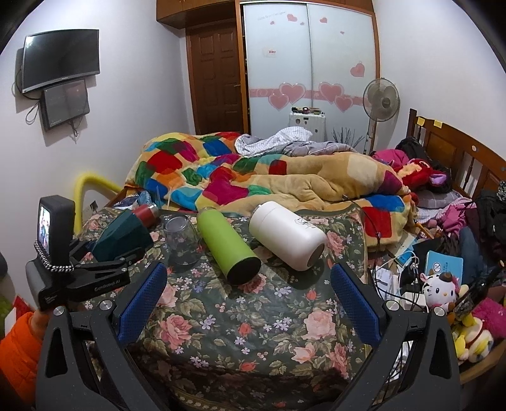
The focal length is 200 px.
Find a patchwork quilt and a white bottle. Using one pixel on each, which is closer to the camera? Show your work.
Patchwork quilt: at (194, 173), depth ≈ 90.4 cm
White bottle: at (299, 243), depth ≈ 29.8 cm
Depths: 29.8 < 90.4
Closer: white bottle
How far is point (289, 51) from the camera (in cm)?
152.2
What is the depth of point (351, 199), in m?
0.639
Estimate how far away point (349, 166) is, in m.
0.633
